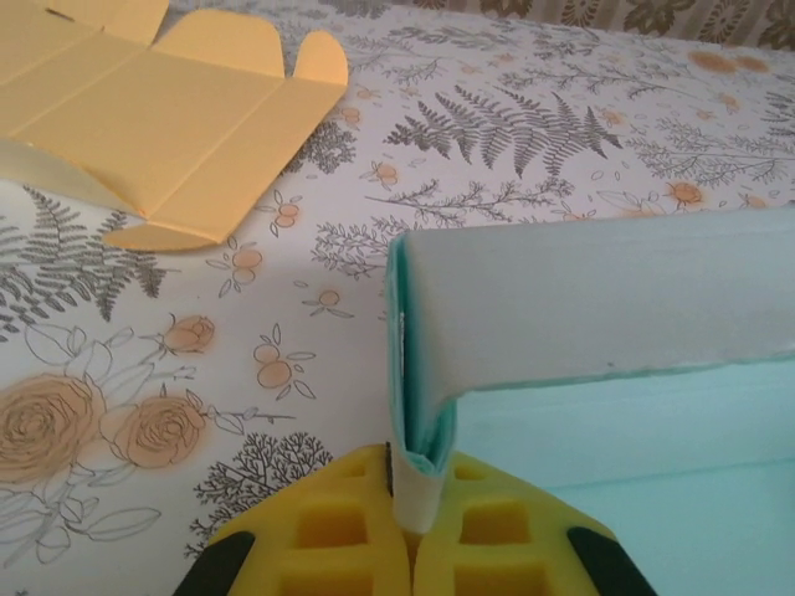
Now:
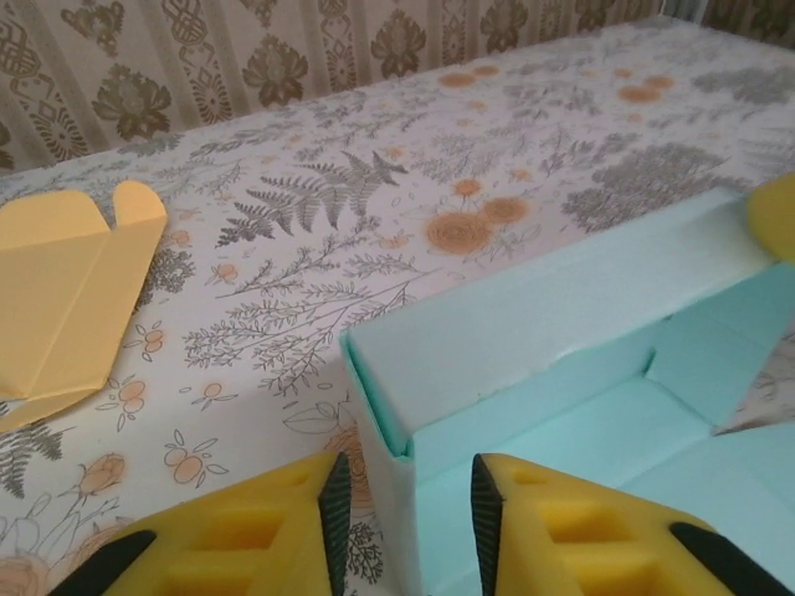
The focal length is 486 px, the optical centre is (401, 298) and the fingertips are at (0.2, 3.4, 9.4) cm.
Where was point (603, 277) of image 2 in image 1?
out of view
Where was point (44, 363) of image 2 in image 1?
[174, 190]
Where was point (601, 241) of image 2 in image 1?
out of view
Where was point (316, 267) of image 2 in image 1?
[484, 211]
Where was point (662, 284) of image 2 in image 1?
out of view
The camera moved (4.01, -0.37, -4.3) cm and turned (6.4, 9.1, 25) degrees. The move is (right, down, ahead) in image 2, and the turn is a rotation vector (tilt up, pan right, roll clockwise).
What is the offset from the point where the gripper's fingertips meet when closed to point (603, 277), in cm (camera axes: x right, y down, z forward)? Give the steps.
Same point in image 1: out of view, so can't triangulate
Estimated depth ~ 14.0 cm
Right of the camera = (x - centre x) * depth / focal length = (603 - 401) * 14.0 / 486 = 5.8 cm
Down from the camera = (y - centre y) * depth / focal length = (277 - 298) * 14.0 / 486 = -0.6 cm
From the fingertips = (right, down, depth) - fingertips = (5.8, -0.6, 14.0) - (0.2, 3.4, 9.4) = (5.6, -4.0, 4.6) cm
Would closing now pinch that exact spot? no
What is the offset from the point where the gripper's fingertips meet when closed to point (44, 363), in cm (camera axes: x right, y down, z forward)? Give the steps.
Same point in image 1: (174, 190)
Lens distortion: small, but the parallax is too slight for a reliable depth
Estimated depth ~ 25.4 cm
Right of the camera ~ -19.0 cm
Down from the camera ~ 3.4 cm
From the fingertips = (right, down, depth) - fingertips = (-19.0, 3.4, 25.4) - (0.2, 3.4, 9.4) = (-19.2, 0.0, 16.0) cm
Would closing now pinch that exact spot? no
